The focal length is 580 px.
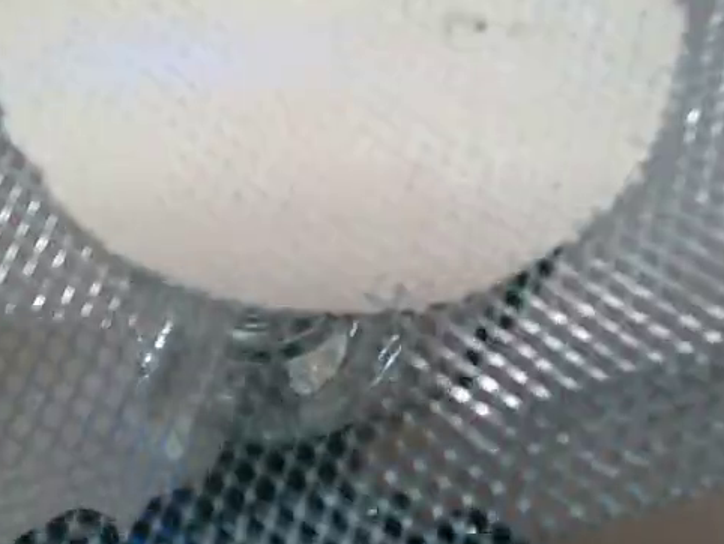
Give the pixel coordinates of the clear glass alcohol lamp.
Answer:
(283,370)

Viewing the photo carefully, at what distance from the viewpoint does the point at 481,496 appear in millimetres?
62

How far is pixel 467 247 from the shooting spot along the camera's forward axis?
0.061 metres

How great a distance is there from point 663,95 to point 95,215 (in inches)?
2.49

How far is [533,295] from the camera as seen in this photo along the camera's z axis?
6.5cm

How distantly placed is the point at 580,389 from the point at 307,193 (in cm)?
3.7

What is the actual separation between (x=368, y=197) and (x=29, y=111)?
38mm

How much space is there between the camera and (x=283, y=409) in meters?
0.064

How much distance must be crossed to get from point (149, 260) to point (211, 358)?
1.3cm

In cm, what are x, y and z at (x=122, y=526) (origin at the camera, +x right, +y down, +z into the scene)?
(-2.5, 2.7, 6.0)

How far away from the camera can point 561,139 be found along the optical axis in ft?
0.209

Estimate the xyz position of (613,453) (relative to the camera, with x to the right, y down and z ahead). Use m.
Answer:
(0.027, 0.019, 0.063)

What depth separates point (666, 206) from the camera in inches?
2.48

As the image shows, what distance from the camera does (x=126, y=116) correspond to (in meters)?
0.061

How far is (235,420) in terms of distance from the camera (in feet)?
0.209
